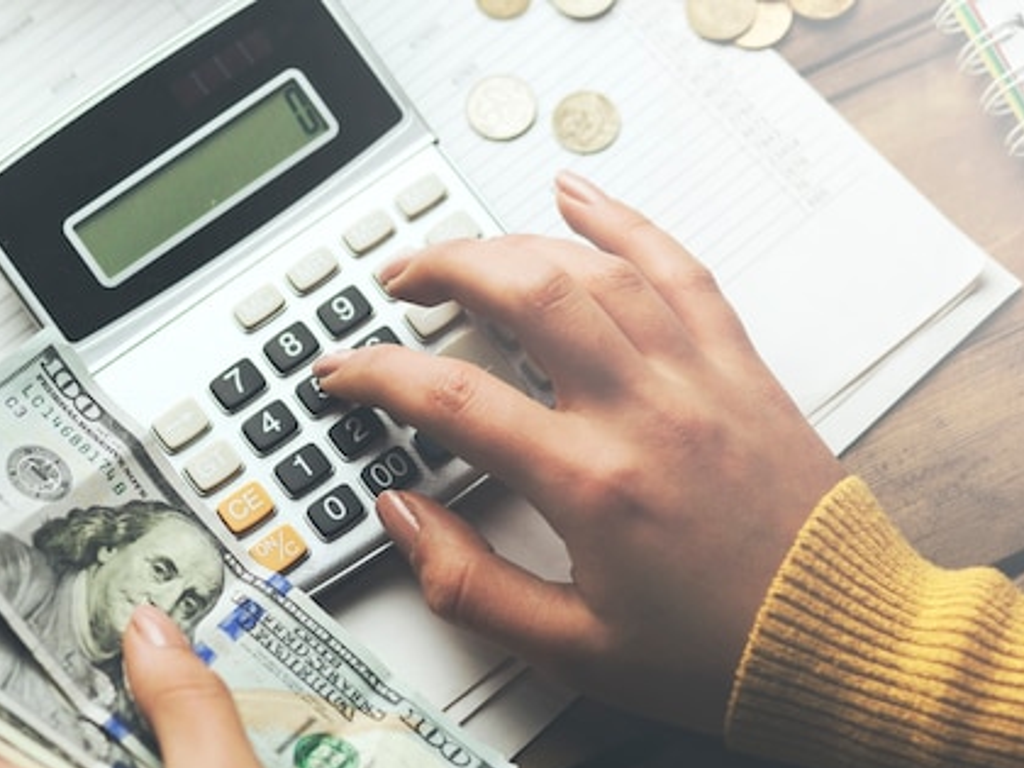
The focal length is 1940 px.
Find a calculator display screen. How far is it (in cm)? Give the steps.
Location: (201, 179)
Edge pixels: (86, 254), (318, 98)
Apparent size = sqrt((318 - 86)^2 + (254 - 98)^2) = 280 px
Actual size ≈ 6.7 cm
Distance from the camera = focal length * actual size / apparent size = 1940 * 6.7 / 280 = 46.4 cm
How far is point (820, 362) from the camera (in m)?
0.48
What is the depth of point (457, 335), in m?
0.46
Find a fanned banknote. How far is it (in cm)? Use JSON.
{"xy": [62, 603], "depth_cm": 43.8}
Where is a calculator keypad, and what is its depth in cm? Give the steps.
Location: (274, 393)
Edge pixels: (225, 525), (444, 164)
Apparent size = sqrt((444 - 225)^2 + (525 - 164)^2) = 422 px
Actual size ≈ 10.0 cm
Distance from the camera = focal length * actual size / apparent size = 1940 * 10.0 / 422 = 46.0 cm
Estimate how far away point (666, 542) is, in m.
0.44
